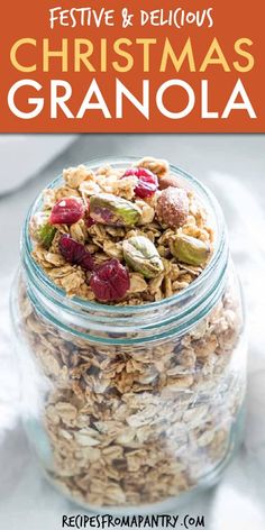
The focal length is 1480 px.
Input: I'm wondering whether the jar mouth is less wide than 4 centimetres.
Output: no
Input: At what distance from the camera does the pistachio at (x=113, y=210) appear (cm)? Number only.
Output: 54.0
Input: Estimate the glass jar at (x=133, y=381)'s real width, not how big it looks in the image. Use cm. Number only.
Output: 8.6
Input: How wide does the dried cranberry at (x=110, y=281) measure (cm)? Number only.
Output: 1.4
Input: need width of the pistachio at (x=113, y=210)
Use cm. Number only.
Output: 1.0
Input: What's the length of the vector from the dried cranberry at (x=110, y=281) to the pistachio at (x=113, y=210) (cm)? Number only.
Output: 2.7
Input: Estimate the actual length of the glass jar at (x=133, y=381). Use cm. Number only.
Output: 13.4
